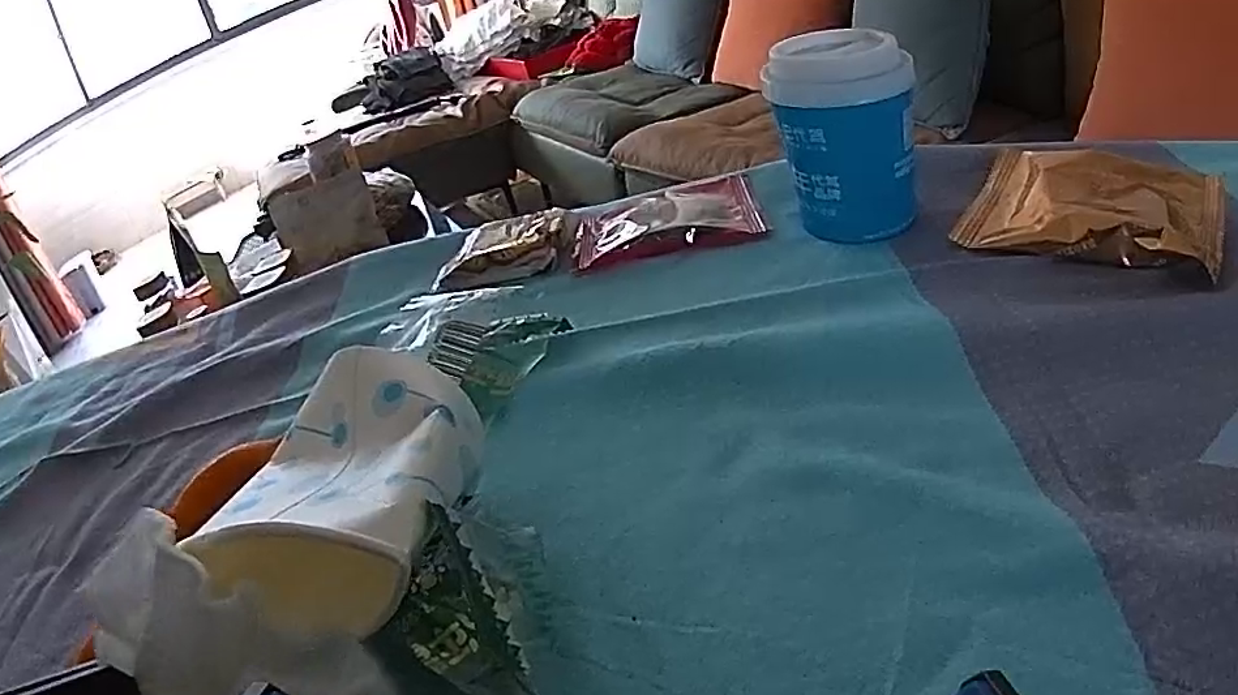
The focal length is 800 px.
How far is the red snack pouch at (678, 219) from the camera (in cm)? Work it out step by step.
Actual size: about 8.2 cm
Opposite edges: (576, 239), (756, 204)
Apparent size = sqrt((756 - 576)^2 + (239 - 204)^2) = 183 px
Distance = focal length * actual size / apparent size = 800 * 8.2 / 183 = 35.8 cm
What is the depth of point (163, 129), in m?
4.139
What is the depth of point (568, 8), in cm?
265.3
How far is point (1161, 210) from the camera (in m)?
0.241
